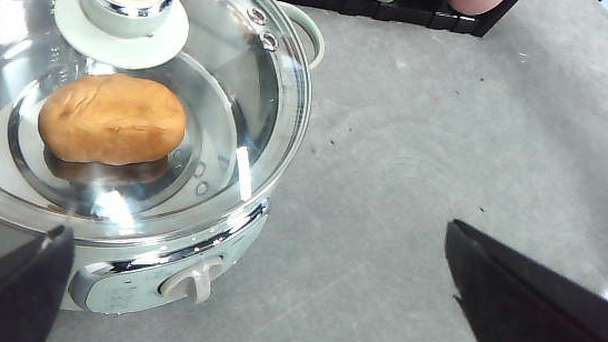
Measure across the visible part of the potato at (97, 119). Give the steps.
Real size ≈ 9.2 cm
Edge pixels: (39, 119), (185, 119)
Apparent size = 185 - 39 = 146 px
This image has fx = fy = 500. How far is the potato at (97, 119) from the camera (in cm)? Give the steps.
Distance = focal length · real size / apparent size = 500 · 9.2 / 146 = 31.5 cm
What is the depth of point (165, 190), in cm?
37.4
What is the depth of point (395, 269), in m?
0.438
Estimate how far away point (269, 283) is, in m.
0.396
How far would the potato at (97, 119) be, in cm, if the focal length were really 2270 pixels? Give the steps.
Distance = focal length · real size / apparent size = 2270 · 9.2 / 146 = 143.0 cm
